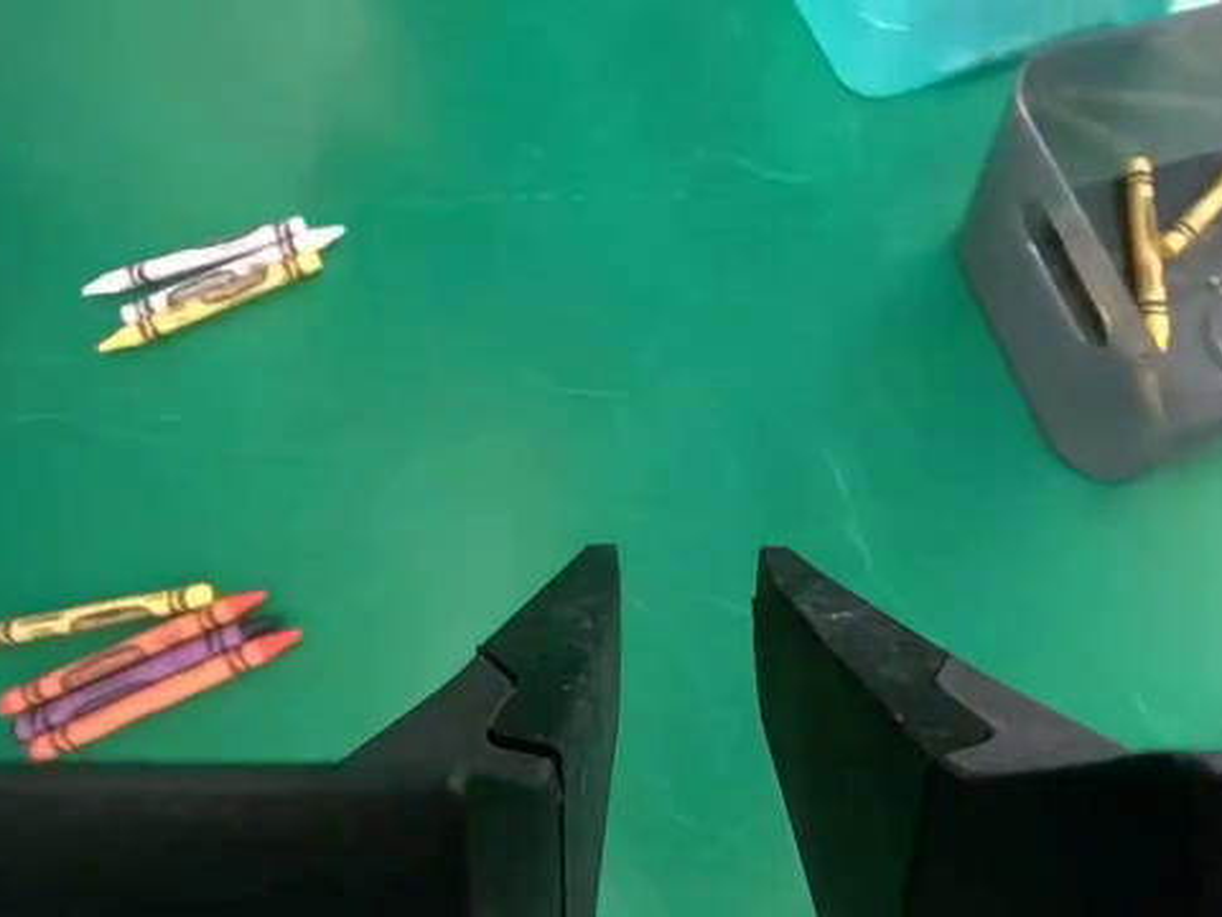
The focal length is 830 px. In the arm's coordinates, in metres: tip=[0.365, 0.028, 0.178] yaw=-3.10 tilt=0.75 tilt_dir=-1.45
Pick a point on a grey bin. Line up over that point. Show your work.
Grey bin: at (1088, 334)
Where the gripper would land: (696, 711)
Gap right in the image ≈ 0.130 m
Gap up in the image ≈ 0.112 m
Image right, in the arm's axes = (cos(yaw), sin(yaw)) = (cos(-3.10), sin(-3.10)) = (-0.999, -0.042)
Image up, in the arm's axes = (-sin(yaw), cos(yaw)) = (0.042, -0.999)
Move = gap right × image right + gap up × image up = 0.130 × (-0.999, -0.042) + 0.112 × (0.042, -0.999) = (-0.125, -0.117) m
Goal = tip + move = (0.365, 0.028) + (-0.125, -0.117) = (0.240, -0.089) m
Distance to move = √((-0.125)² + (-0.117)²) = 0.171 m
Already lined up (within 0.02 m)? 0.171 ≥ 0.02, so no
